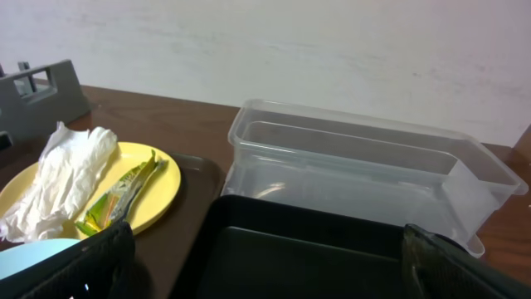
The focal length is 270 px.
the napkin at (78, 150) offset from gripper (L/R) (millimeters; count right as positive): -240
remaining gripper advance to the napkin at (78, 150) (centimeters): 24
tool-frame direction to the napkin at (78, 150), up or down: down
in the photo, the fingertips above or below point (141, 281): above
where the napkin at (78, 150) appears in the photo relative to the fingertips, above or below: above
